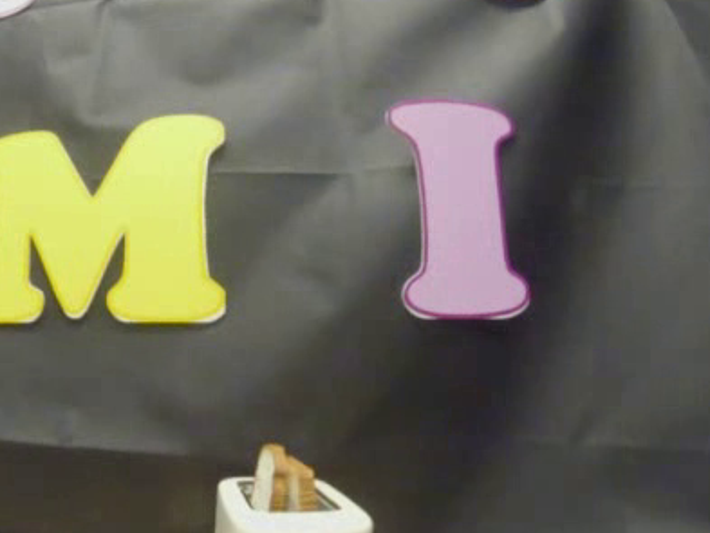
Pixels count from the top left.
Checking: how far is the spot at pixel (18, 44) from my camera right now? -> ~0.793 m
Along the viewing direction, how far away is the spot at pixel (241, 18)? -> ~0.807 m
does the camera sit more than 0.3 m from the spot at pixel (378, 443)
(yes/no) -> Yes
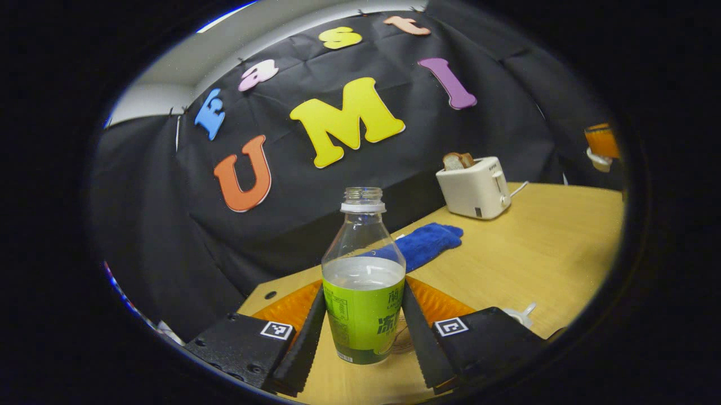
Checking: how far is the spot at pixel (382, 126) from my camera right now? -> ~0.499 m
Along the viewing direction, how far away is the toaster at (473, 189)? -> ~0.363 m
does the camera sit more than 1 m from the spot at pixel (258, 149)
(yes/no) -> No
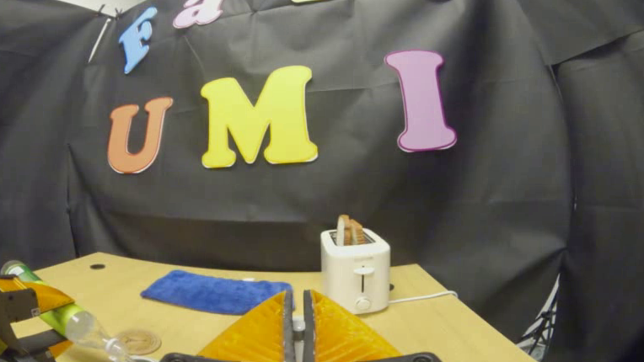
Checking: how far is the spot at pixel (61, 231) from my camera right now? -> ~0.783 m
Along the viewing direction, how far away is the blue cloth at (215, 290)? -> ~0.607 m
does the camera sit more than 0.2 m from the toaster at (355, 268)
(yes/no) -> Yes
